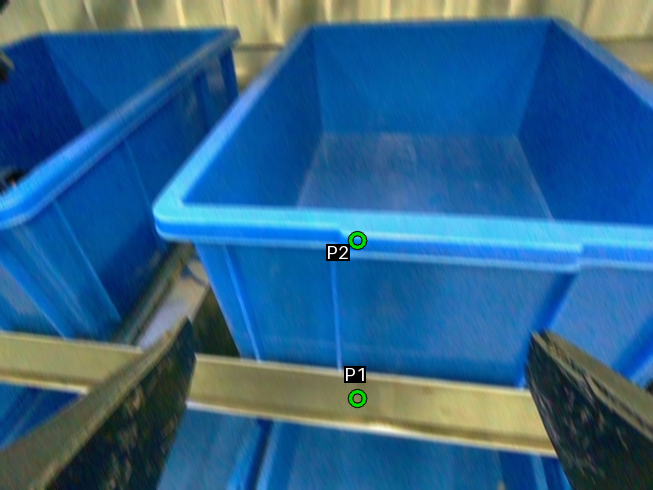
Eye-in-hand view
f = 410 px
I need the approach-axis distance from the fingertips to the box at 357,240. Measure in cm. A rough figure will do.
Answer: about 11 cm
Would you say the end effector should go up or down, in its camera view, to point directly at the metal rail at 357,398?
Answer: down
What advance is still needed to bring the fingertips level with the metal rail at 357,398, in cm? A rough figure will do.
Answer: about 14 cm
